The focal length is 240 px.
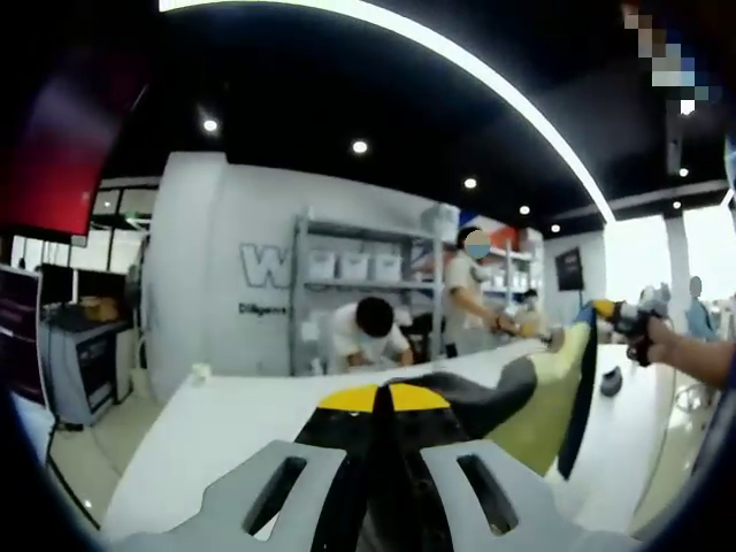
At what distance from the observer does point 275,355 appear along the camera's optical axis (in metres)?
2.444

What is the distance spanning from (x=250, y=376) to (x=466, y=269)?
7.844 feet

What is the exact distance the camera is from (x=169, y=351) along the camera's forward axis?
1694 mm

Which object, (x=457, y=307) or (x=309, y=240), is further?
(x=309, y=240)

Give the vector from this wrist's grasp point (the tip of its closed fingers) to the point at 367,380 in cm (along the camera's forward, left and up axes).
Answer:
(89.9, 2.4, -41.3)

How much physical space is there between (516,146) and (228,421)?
3.831 m

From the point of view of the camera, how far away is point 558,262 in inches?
74.59

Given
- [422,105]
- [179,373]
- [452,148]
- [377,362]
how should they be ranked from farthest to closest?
[452,148]
[422,105]
[179,373]
[377,362]

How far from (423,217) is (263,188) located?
208.3cm

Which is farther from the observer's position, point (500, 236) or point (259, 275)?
point (500, 236)

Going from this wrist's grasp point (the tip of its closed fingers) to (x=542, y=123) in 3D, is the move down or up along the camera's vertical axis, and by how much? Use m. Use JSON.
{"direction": "up", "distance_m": 1.398}

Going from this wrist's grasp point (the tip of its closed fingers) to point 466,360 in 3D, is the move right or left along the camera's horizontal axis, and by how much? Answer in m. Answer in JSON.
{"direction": "right", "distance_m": 0.556}

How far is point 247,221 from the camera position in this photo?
2432 millimetres

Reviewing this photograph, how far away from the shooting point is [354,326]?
1.351m

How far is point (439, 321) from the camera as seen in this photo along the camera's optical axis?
2.588 metres

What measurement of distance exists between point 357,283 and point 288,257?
0.936 meters

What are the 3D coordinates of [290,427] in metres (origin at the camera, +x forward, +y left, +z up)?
(0.561, 0.232, -0.422)

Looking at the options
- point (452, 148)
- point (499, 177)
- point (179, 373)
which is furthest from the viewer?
point (499, 177)

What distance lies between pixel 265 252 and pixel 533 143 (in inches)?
145.88

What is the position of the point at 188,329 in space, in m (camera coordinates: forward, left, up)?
(1.846, 1.810, -0.522)

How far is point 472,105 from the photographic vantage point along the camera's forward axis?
2.054 metres

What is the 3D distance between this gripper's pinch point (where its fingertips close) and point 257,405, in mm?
754

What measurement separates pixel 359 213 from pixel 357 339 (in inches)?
81.52

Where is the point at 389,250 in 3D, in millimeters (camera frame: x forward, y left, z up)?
(3232, -209, 342)

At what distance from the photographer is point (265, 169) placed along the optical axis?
8.414 ft

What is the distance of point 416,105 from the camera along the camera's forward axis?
215.7 centimetres

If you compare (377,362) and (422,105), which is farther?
(422,105)
